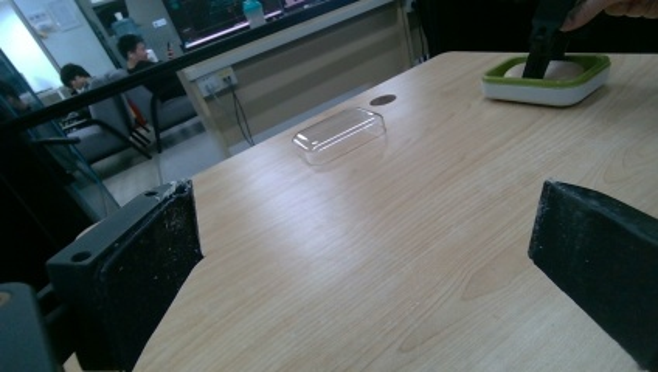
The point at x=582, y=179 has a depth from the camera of 304 millimeters.
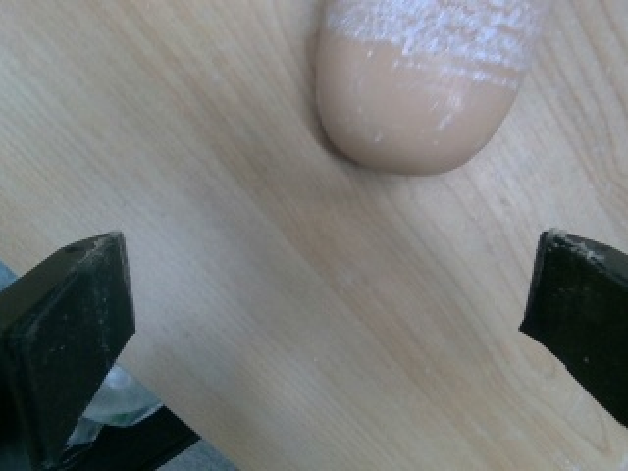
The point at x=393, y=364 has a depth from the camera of 163 millimeters.
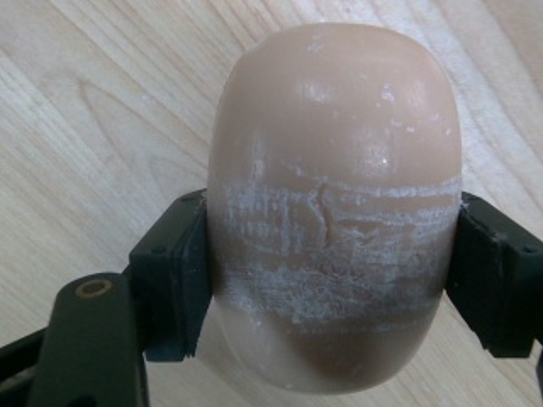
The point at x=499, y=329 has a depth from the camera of 71 millimeters.
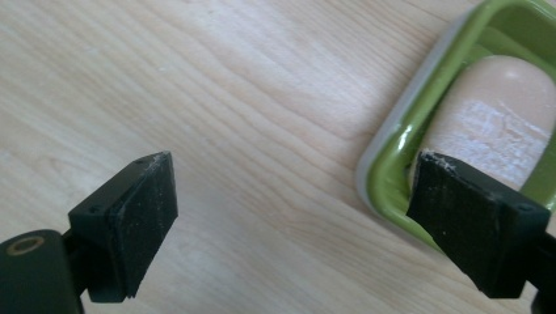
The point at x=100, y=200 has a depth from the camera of 65 millimeters.
